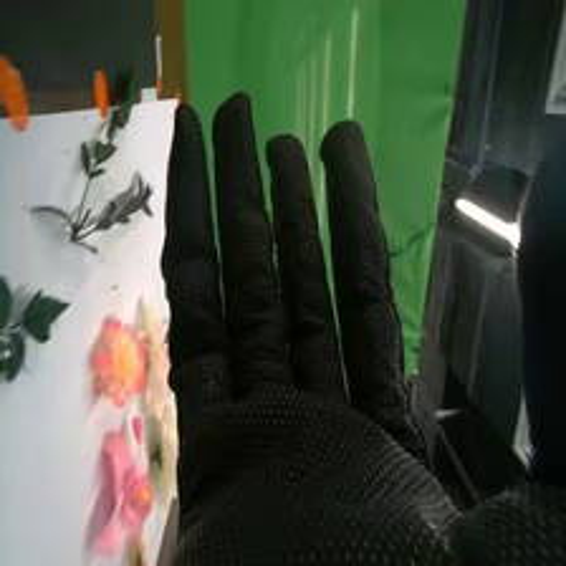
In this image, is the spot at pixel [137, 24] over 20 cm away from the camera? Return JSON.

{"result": true}

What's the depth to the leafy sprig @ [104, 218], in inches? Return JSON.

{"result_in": 9.3}

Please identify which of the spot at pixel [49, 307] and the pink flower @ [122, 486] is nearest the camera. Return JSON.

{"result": "spot at pixel [49, 307]"}

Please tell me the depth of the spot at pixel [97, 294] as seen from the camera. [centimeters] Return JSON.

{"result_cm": 22.9}

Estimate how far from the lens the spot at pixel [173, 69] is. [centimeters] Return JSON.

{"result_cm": 38.7}

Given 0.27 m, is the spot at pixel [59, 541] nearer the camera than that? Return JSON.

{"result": true}

